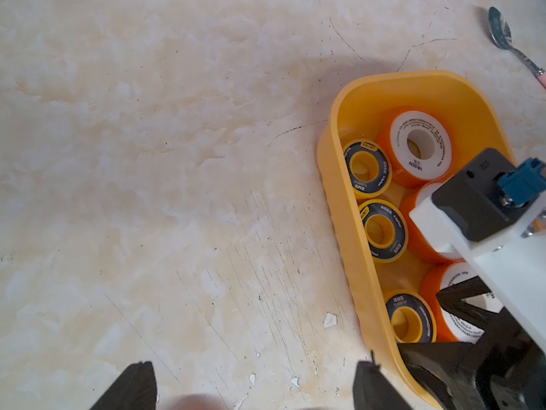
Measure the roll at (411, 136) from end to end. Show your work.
True span ≈ 6.9 cm
Edge pixels: (401, 110), (430, 180)
Apparent span = √((430 − 401)² + (180 − 110)²) = 76 px
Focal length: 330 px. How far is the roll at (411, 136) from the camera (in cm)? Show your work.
Distance from the camera = focal length × true span / apparent span = 330 × 6.9 / 76 = 30.0 cm
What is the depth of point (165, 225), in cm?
28.1
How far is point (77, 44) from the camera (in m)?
0.310
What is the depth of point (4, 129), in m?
0.279
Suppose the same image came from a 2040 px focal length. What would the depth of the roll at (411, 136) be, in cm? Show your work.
Distance from the camera = focal length × true span / apparent span = 2040 × 6.9 / 76 = 185.2 cm
